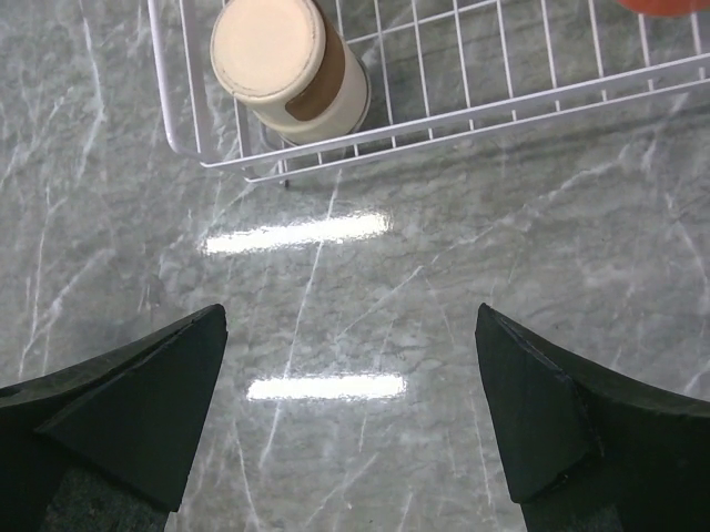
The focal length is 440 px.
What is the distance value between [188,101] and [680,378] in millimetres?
446

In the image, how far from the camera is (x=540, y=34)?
311 millimetres

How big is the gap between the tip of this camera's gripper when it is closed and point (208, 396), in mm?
51

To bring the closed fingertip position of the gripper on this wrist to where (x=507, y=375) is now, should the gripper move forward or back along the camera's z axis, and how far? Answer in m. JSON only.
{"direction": "back", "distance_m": 0.034}

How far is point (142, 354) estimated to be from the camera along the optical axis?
100 mm

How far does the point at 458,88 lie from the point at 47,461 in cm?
33.0

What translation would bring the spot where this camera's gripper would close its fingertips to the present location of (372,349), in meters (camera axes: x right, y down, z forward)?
(0.012, 0.050, 0.200)

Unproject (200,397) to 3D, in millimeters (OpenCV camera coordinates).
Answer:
(-48, 39, 127)

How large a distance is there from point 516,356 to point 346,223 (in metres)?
0.255

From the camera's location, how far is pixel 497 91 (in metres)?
0.320

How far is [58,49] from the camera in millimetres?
425

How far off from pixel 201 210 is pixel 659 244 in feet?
1.184

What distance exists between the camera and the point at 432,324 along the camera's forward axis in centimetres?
33.6

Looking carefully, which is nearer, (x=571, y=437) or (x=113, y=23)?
(x=571, y=437)

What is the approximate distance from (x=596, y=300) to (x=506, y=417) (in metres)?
0.228

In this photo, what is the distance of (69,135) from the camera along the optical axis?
1.390 ft

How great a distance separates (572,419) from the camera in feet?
0.258

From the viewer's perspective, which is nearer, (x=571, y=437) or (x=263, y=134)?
(x=571, y=437)

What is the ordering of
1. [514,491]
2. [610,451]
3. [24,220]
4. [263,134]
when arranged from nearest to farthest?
[610,451]
[514,491]
[263,134]
[24,220]

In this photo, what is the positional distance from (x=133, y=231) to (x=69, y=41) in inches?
7.91

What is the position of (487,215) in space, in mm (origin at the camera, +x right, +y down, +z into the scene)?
(92, -36, 324)

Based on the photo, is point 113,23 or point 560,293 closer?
point 560,293

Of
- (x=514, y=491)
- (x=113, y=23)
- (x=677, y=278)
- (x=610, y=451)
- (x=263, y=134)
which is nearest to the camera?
(x=610, y=451)

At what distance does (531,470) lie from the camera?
99mm

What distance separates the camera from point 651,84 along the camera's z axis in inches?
11.42

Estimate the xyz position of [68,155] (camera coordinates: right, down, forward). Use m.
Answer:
(-0.291, -0.107, 0.425)

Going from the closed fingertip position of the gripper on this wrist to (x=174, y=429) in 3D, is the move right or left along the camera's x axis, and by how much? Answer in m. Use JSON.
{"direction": "left", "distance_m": 0.043}
